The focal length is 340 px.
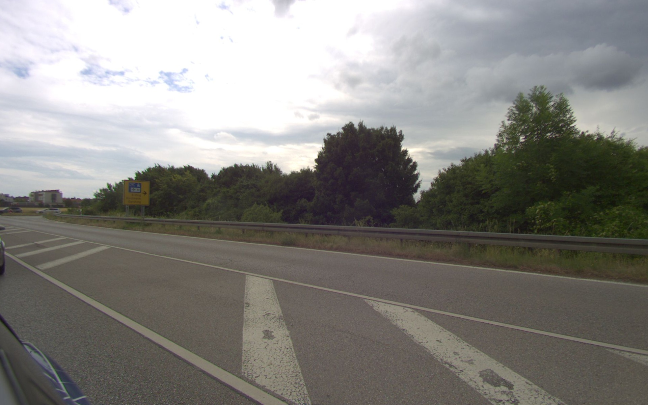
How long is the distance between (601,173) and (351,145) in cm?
1644

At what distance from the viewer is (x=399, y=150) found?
23760 mm

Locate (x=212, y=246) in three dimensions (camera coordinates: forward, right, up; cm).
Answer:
(1271, -404, -165)

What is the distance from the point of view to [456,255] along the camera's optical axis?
859cm

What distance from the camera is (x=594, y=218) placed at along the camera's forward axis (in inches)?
373

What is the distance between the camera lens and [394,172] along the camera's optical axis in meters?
23.1

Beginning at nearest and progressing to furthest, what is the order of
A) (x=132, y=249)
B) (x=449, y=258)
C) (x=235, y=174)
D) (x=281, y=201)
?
(x=449, y=258)
(x=132, y=249)
(x=281, y=201)
(x=235, y=174)

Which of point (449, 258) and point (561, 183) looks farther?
point (561, 183)

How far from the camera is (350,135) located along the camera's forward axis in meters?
23.8

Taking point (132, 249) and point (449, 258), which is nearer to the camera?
point (449, 258)

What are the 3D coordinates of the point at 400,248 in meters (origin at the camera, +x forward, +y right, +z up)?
(9.81, 2.37, -1.33)

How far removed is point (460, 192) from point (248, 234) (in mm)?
9150

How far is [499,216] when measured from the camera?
1180 centimetres

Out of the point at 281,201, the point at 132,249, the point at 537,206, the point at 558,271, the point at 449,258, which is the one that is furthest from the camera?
the point at 281,201

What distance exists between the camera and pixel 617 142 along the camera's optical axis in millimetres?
10799

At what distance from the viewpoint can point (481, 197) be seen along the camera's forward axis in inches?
520

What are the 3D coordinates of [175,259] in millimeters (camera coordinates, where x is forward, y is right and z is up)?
(9487, -4037, -1585)

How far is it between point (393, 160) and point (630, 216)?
1624 centimetres

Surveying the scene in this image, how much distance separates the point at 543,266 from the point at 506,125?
18.9 feet

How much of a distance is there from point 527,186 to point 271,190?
70.1ft

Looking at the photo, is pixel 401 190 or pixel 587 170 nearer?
pixel 587 170

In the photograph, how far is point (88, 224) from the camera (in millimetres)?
28154

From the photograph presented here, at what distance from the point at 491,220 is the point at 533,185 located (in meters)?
2.00
